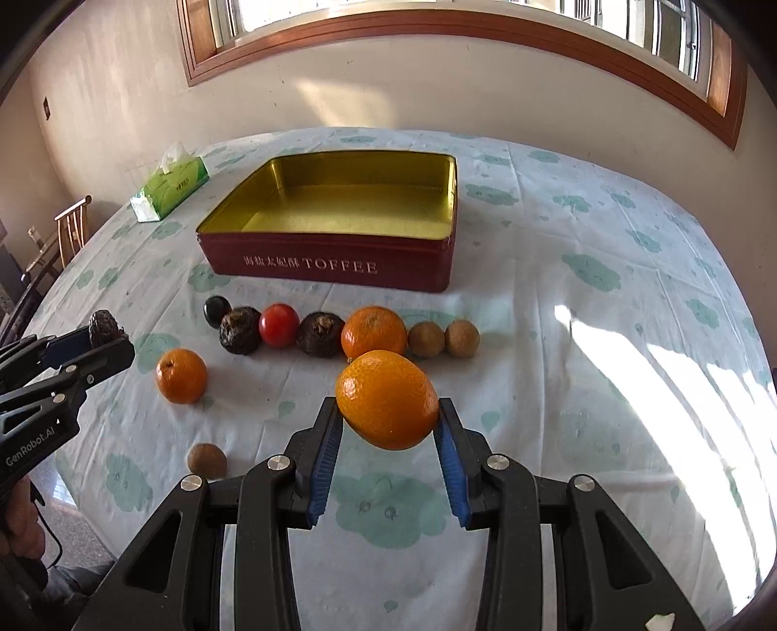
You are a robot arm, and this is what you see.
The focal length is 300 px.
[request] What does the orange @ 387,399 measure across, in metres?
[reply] About 0.038 metres
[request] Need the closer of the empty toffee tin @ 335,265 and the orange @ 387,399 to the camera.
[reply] The orange
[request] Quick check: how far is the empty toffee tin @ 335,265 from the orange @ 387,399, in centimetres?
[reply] About 15.5 centimetres
